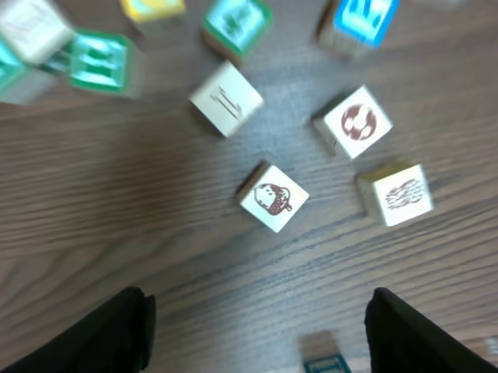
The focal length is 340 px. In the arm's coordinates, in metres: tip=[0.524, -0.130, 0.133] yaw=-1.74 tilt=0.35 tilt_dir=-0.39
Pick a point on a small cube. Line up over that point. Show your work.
Small cube: at (272, 197)
Spot straight below the gripper: (231, 213)
Gap right in the picture ≈ 0.023 m
Gap up in the picture ≈ 0.016 m
Picture right, in the arm's axes = (cos(yaw), sin(yaw)) = (cos(-1.74), sin(-1.74)) = (-0.168, -0.986)
Picture up, in the arm's axes = (-sin(yaw), cos(yaw)) = (0.986, -0.168)
Move = gap right × picture right + gap up × picture up = 0.023 × (-0.168, -0.986) + 0.016 × (0.986, -0.168) = (0.012, -0.025) m
Target = tip + move = (0.524, -0.130) + (0.012, -0.025) = (0.536, -0.155) m
Distance to move = √(0.012² + (-0.025)²) = 0.028 m
Lined up already (within 0.02 m)? 0.028 ≥ 0.02, so no
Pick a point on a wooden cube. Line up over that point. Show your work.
Wooden cube: at (225, 98)
Spot straight below the gripper: (231, 213)
Gap right in the picture ≈ -0.005 m
Gap up in the picture ≈ 0.071 m
Picture right, in the arm's axes = (cos(yaw), sin(yaw)) = (cos(-1.74), sin(-1.74)) = (-0.168, -0.986)
Picture up, in the arm's axes = (-sin(yaw), cos(yaw)) = (0.986, -0.168)
Move = gap right × picture right + gap up × picture up = -0.005 × (-0.168, -0.986) + 0.071 × (0.986, -0.168) = (0.071, -0.007) m
Target = tip + move = (0.524, -0.130) + (0.071, -0.007) = (0.595, -0.137) m
Distance to move = √(0.071² + (-0.007)²) = 0.071 m
Lined up already (within 0.02 m)? 0.071 ≥ 0.02, so no
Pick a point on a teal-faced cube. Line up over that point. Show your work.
Teal-faced cube: at (104, 68)
Spot straight below the gripper: (231, 213)
Gap right in the picture ≈ -0.070 m
Gap up in the picture ≈ 0.085 m
Picture right, in the arm's axes = (cos(yaw), sin(yaw)) = (cos(-1.74), sin(-1.74)) = (-0.168, -0.986)
Picture up, in the arm's axes = (-sin(yaw), cos(yaw)) = (0.986, -0.168)
Move = gap right × picture right + gap up × picture up = -0.070 × (-0.168, -0.986) + 0.085 × (0.986, -0.168) = (0.096, 0.055) m
Target = tip + move = (0.524, -0.130) + (0.096, 0.055) = (0.620, -0.075) m
Distance to move = √(0.096² + 0.055²) = 0.111 m
Lined up already (within 0.02 m)? 0.111 ≥ 0.02, so no
